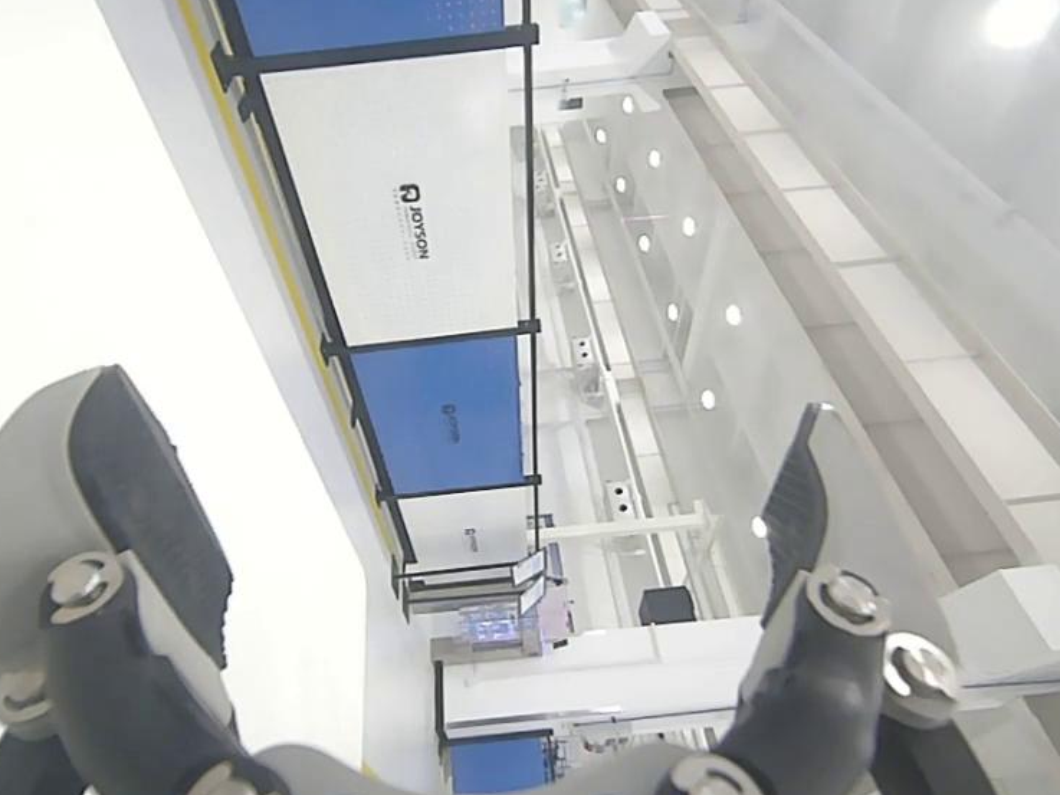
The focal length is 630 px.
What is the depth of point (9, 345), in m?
0.27
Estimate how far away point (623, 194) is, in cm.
595.0
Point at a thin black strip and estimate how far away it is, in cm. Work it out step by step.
Pixel: (506, 38)
Edge pixels: (230, 70), (538, 33)
Span in pixels = √((538 − 230)² + (70 − 33)²) = 310 px
True span ≈ 87.1 cm
Depth = focal length × true span ÷ span in pixels = 630 × 87.1 ÷ 310 = 177.0 cm
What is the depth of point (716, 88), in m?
5.14
